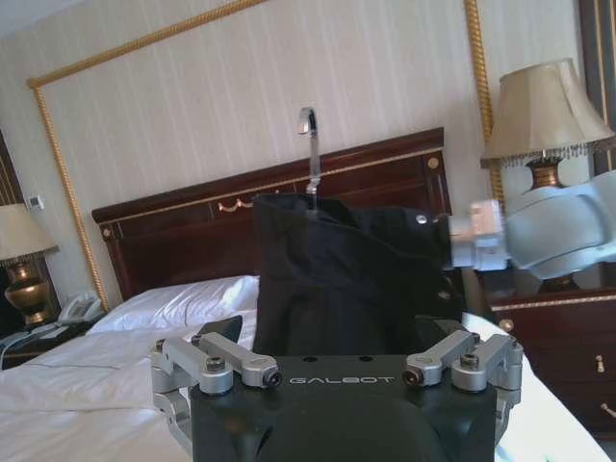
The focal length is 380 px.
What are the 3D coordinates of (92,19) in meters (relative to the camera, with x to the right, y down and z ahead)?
(-1.168, -1.160, 2.014)

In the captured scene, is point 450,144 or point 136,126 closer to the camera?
point 450,144

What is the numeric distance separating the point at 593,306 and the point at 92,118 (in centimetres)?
249.8

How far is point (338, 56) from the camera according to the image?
1.747 m

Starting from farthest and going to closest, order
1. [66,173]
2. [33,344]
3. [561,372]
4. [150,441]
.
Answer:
[66,173]
[33,344]
[561,372]
[150,441]

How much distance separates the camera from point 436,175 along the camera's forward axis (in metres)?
1.689

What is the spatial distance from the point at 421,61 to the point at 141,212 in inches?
64.26

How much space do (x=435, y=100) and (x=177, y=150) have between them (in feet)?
4.377

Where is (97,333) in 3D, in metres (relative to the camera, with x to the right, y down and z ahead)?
(-0.934, 0.429, 1.651)

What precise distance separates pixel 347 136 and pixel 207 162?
2.495 feet

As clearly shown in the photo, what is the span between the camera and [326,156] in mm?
1794

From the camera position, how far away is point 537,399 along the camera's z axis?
744mm

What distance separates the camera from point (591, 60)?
1.493m

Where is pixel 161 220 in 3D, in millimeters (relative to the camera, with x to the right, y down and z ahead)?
(-830, -83, 2102)

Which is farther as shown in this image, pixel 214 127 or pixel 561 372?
pixel 214 127

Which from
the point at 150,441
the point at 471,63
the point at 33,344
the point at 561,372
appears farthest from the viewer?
the point at 33,344

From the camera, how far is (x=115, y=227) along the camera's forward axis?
2.182 metres

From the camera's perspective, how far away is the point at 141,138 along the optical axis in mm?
2087

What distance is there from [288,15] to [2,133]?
1929 millimetres

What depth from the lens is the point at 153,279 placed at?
7.241ft

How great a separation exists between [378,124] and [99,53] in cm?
156.7

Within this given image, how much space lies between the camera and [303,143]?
73.56 inches
